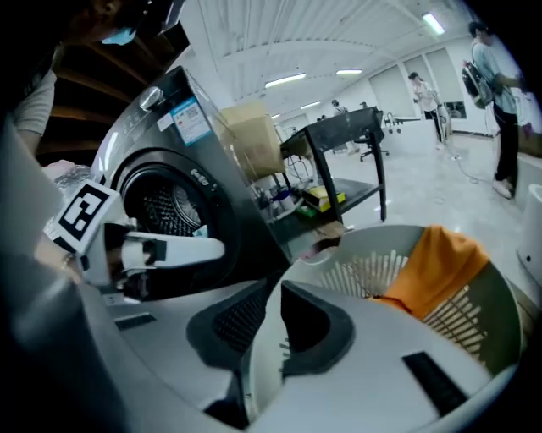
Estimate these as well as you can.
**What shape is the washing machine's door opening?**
The washing machine's door opening is round.

**How far is the basket at (356, 253) from where the picture was taken? In cm, please. Round it. Answer in JSON.**
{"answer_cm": 23}

**I'm wondering how far the point at (277, 213) is from the point at (218, 208). In cm, please. Round it. Answer in JSON.**
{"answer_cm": 83}

**Which has the larger distance to the camera, the point at (218, 208) or the black table at (339, 134)? Answer in JSON.**
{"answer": "black table at (339, 134)"}

**Q: distance between the basket at (356, 253) and the black table at (339, 134)? In cm, please. Round it. Answer in JSON.**
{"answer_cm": 58}

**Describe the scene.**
A gripper is in front of a pale slotted laundry basket with an orange cloth hanging in it, next to a dark front-loading washing machine. Behind them are a cardboard box and a black cart holding various items. People are standing in a bright white room in the background.

